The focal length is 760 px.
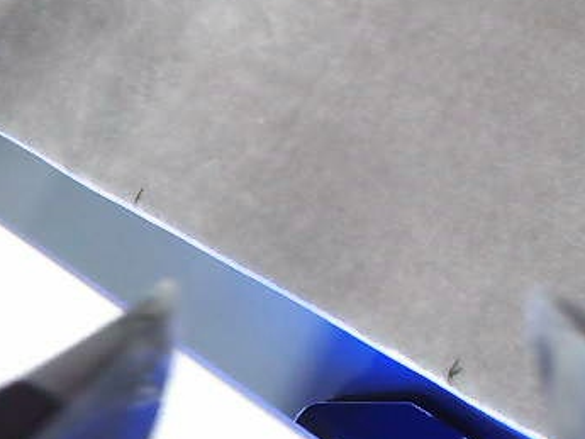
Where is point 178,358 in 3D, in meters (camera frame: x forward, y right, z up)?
(0.411, -0.058, -0.072)

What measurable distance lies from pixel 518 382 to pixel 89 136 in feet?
1.014

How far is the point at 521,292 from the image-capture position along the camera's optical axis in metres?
0.337

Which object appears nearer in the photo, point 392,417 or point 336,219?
point 336,219

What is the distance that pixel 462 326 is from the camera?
0.345m

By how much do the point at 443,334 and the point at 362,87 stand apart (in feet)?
0.467

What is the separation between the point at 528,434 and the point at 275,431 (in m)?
0.118

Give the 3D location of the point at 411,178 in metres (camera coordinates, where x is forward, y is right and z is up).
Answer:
(0.379, 0.059, 0.020)

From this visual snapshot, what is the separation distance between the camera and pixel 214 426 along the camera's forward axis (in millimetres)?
389

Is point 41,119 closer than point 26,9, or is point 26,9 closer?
point 41,119

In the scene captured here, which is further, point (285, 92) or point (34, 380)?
point (285, 92)

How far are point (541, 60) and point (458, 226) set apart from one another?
93mm

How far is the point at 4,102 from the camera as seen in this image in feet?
1.799

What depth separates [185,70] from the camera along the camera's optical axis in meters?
0.478

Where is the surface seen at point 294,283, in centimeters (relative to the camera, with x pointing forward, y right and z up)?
(39.4, 0.1, -3.3)

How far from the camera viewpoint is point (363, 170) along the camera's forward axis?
394 mm

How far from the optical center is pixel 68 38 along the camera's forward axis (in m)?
0.540

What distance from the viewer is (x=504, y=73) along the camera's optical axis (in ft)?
1.217

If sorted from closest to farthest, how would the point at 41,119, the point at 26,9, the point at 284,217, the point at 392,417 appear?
the point at 284,217 < the point at 41,119 < the point at 26,9 < the point at 392,417

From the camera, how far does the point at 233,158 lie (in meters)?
0.438

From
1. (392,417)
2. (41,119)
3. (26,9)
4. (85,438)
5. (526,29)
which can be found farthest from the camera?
(392,417)

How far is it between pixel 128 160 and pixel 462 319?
0.769 ft

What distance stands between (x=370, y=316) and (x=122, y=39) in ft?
0.875
